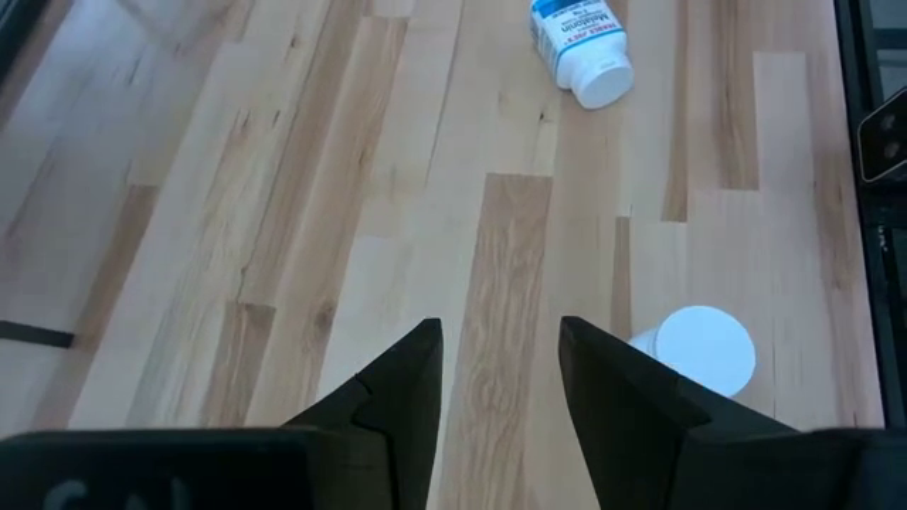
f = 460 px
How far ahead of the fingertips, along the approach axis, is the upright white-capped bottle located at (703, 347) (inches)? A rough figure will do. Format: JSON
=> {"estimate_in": 3}
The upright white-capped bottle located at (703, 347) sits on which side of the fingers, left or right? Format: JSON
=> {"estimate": "right"}
